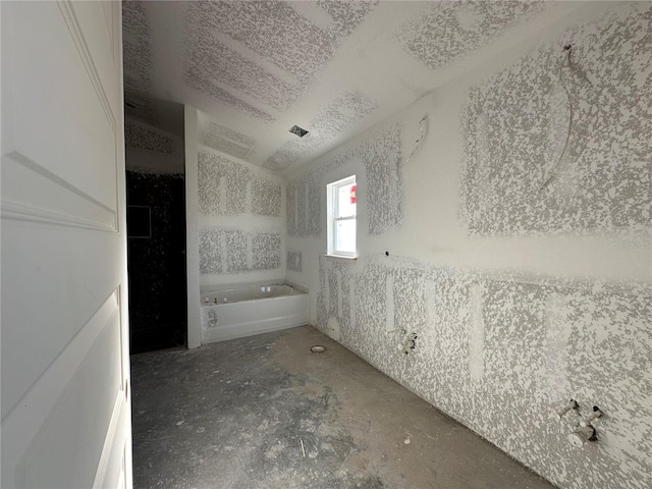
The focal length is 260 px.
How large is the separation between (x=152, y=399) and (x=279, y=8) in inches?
110

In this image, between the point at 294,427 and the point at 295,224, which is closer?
the point at 294,427

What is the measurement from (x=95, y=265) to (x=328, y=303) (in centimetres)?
276

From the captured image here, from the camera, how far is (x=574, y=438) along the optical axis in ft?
3.91

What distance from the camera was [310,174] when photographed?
3516 millimetres

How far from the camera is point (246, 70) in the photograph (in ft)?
6.40

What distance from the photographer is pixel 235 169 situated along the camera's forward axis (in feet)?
13.0

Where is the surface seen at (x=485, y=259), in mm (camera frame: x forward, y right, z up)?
(1538, 960, -89)

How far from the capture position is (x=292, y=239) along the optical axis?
161 inches

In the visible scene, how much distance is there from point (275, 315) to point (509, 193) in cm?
292

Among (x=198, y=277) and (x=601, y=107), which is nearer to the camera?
(x=601, y=107)

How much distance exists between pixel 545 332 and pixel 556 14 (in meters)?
1.52

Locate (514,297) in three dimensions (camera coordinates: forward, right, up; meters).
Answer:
(1.41, 1.04, -0.29)

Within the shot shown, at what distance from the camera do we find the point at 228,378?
227 cm

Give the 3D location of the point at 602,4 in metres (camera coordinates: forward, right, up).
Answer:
(1.08, 1.17, 1.02)

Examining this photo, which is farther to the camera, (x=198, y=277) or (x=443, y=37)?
(x=198, y=277)

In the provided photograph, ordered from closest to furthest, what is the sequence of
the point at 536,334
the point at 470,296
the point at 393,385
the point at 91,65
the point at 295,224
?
the point at 91,65, the point at 536,334, the point at 470,296, the point at 393,385, the point at 295,224

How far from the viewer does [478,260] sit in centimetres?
158

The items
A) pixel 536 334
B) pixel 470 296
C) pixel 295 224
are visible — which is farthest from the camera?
pixel 295 224

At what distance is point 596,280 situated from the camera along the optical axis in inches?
44.8

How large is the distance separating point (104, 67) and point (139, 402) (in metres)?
2.24

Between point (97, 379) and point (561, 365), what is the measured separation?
5.99 feet

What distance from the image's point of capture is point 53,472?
0.34m
